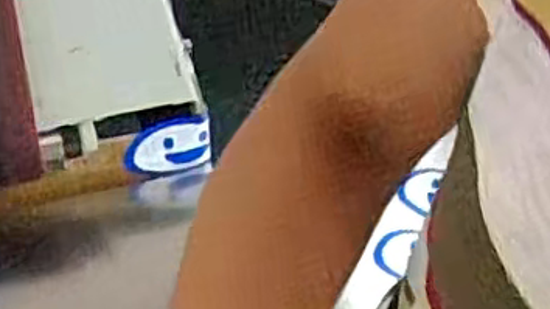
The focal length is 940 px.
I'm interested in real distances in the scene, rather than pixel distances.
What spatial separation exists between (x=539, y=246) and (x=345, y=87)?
0.485 feet

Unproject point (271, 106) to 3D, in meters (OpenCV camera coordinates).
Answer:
(-0.002, -0.021, 0.417)

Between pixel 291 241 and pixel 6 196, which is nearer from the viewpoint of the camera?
pixel 291 241

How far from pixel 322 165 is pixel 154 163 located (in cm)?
39.3

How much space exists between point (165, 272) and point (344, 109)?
473mm

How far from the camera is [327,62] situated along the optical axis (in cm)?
41.1

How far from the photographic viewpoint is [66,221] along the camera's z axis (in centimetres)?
79.5

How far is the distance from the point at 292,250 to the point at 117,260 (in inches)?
17.71

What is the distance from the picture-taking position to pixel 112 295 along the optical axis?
827 millimetres

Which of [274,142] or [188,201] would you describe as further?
[188,201]

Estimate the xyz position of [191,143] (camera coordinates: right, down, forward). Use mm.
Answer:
(-68, -9, 772)

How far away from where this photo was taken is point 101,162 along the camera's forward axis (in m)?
0.758

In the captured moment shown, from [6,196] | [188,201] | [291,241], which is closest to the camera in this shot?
[291,241]

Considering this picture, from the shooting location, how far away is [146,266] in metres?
0.835

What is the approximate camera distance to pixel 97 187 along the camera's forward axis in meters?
0.781

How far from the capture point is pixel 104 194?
31.09 inches

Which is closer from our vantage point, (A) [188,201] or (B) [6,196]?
(B) [6,196]

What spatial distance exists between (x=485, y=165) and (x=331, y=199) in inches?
4.77

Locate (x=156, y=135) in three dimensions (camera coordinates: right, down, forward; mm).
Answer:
(-95, -15, 753)

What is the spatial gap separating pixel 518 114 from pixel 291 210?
5.68 inches

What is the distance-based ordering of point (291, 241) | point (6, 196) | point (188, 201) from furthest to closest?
point (188, 201)
point (6, 196)
point (291, 241)

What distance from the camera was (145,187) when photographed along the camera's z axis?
79.7 cm

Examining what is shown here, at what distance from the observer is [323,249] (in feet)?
1.339
